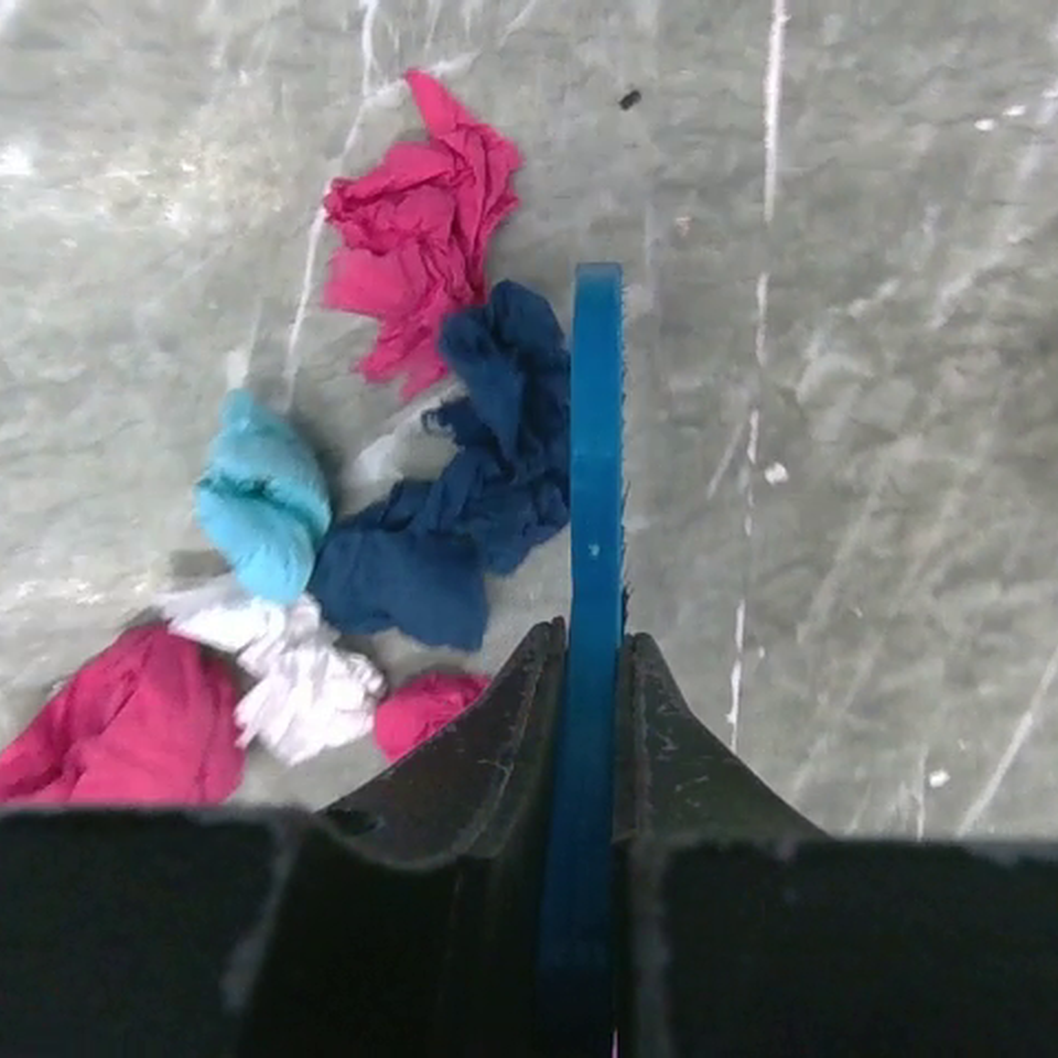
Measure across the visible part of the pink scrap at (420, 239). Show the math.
True size ≈ 4.2 cm
Opposite edges: (330, 193), (483, 272)
Size in the image = √((483 − 330)² + (272 − 193)²) = 172 px
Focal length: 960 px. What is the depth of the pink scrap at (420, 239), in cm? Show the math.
Depth = focal length × true size / size in the image = 960 × 4.2 / 172 = 23.4 cm
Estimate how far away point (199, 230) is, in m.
0.237
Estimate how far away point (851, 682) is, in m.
0.333
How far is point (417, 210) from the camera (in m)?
0.245
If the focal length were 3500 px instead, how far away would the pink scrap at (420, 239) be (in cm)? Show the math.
Depth = focal length × true size / size in the image = 3500 × 4.2 / 172 = 85.5 cm
